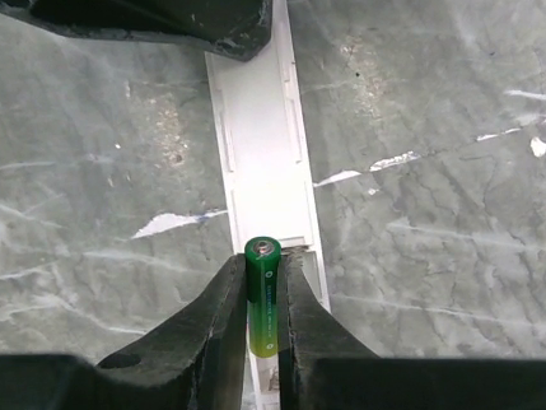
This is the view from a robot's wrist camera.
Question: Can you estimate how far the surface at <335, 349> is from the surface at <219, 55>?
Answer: About 11.3 cm

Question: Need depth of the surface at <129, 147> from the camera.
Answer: About 19.1 cm

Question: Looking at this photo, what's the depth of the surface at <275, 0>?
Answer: About 17.2 cm

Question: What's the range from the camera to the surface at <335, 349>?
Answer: About 8.1 cm

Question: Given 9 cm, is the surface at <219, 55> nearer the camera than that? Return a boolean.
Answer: False

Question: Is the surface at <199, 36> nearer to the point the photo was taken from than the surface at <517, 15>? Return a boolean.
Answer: True

